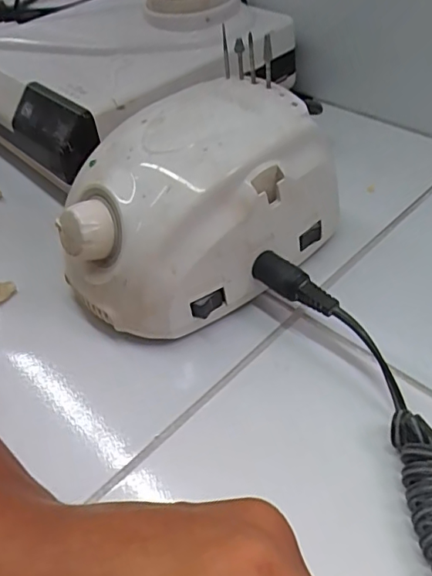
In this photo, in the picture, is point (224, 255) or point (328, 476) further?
point (224, 255)

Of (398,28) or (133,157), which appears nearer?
(133,157)

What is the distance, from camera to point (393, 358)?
9.89 inches

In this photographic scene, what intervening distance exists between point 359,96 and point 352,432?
1.179ft

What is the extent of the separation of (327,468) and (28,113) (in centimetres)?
28.7

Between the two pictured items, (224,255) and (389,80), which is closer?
(224,255)

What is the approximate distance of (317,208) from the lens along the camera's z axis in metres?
0.281

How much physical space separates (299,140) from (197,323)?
0.342ft

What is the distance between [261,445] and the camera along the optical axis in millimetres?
231

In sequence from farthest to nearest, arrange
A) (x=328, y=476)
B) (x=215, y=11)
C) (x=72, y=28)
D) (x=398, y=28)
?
(x=398, y=28), (x=72, y=28), (x=215, y=11), (x=328, y=476)

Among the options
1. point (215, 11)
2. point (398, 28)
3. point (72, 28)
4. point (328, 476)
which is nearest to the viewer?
point (328, 476)

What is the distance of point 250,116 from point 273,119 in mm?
12

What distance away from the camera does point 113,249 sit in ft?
0.818

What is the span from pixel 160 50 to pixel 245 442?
27.6 cm

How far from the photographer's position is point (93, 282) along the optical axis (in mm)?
263

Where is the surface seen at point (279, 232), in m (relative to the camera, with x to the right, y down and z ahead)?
(0.032, -0.028, 0.266)

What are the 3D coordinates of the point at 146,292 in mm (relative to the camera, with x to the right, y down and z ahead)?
(-33, 2, 247)

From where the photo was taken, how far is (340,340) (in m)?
0.264

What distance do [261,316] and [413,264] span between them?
3.67 inches

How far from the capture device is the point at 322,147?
27.7cm

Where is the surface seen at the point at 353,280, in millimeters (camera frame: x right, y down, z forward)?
(75, -4, 289)

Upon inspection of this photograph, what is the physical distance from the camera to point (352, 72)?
0.474 metres

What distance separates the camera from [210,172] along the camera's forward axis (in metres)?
0.242
